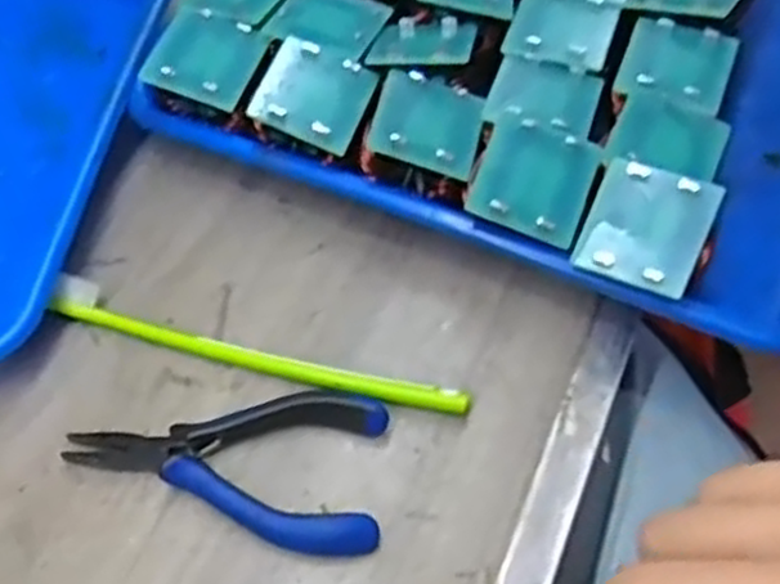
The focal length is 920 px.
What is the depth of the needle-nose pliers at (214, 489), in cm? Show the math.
Opposite edges: (67, 437), (378, 545)
Real size across the line of sight ≈ 12.9 cm
Size in pixels = sqrt((378 - 67)^2 + (545 - 437)^2) = 329 px
Distance = focal length * real size / size in pixels = 920 * 12.9 / 329 = 36.1 cm
